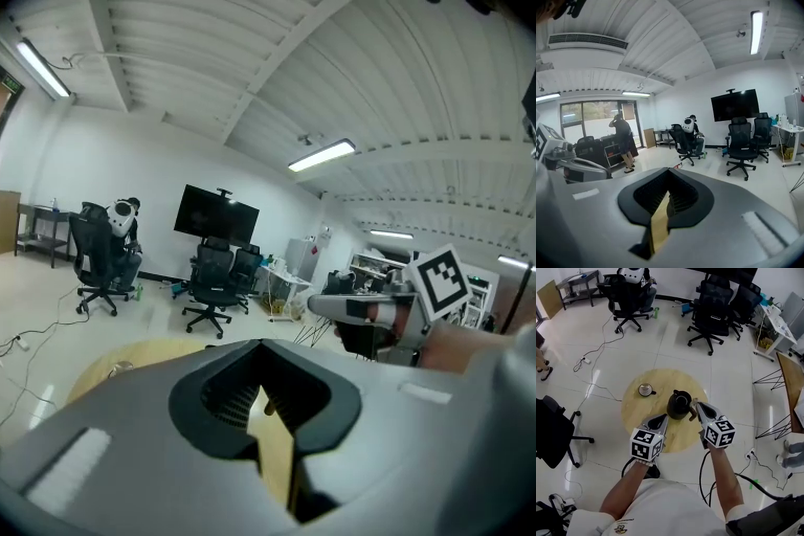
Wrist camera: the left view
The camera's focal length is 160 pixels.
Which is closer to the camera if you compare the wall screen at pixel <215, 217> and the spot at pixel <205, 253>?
The spot at pixel <205, 253>.

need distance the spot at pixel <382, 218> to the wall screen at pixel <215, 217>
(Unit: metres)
4.209 metres.

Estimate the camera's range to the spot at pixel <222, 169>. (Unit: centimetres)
253.2 centimetres.

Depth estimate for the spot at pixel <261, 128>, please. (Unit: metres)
1.957 metres.

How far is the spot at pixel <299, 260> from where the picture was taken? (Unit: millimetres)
3158 millimetres.

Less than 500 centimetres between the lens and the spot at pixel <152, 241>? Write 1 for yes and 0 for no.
1

